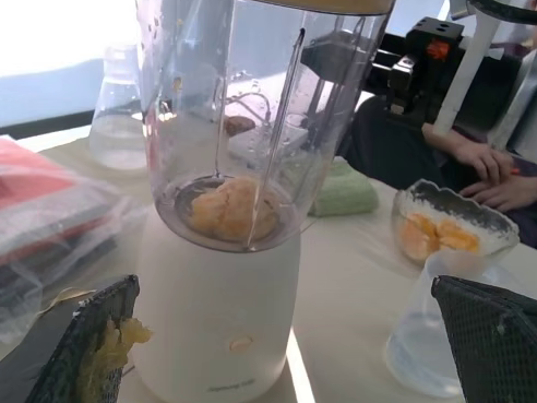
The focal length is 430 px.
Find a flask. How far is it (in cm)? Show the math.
Position in the image: (121, 123)
Endpoints: (108, 46), (119, 170)
Apparent span = sqrt((119 - 108)**2 + (170 - 46)**2) = 124 px
Physical span ~ 16.4 cm
Distance from the camera = focal length * physical span / apparent span = 430 * 16.4 / 124 = 56.9 cm
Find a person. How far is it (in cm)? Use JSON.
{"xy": [515, 193], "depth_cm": 97.8}
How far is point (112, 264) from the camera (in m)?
0.46
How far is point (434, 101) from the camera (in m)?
0.28
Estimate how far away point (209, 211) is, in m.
0.26
